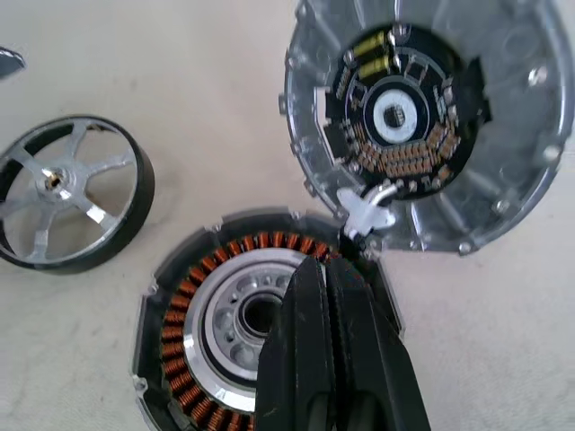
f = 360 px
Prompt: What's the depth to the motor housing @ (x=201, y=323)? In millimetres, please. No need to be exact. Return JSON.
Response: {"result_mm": 126}

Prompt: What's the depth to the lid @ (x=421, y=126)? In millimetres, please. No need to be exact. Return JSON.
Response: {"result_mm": 103}

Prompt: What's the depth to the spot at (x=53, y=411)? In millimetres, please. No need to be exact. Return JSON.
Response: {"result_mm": 132}

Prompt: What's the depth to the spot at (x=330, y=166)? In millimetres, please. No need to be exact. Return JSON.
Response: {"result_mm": 134}

